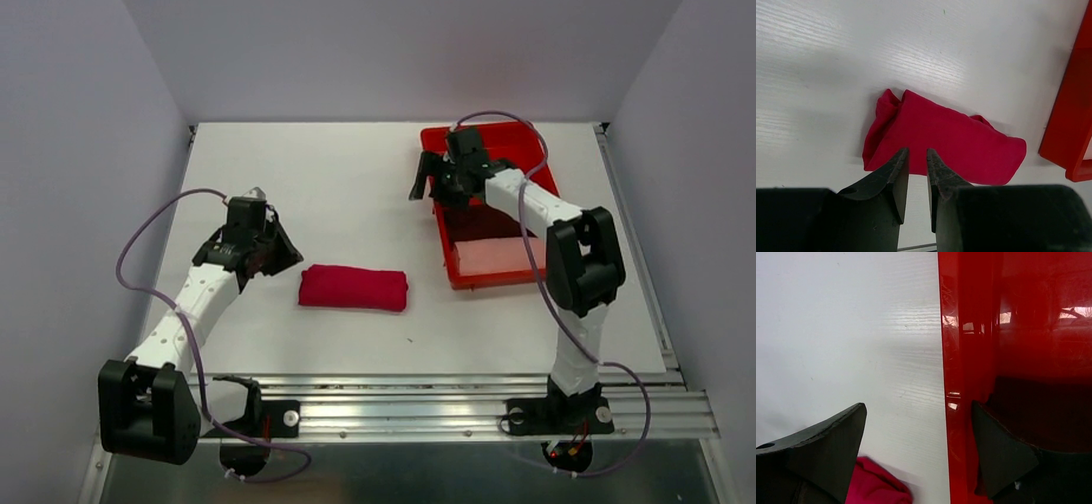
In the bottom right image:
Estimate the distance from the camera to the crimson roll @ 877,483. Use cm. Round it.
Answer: 28 cm
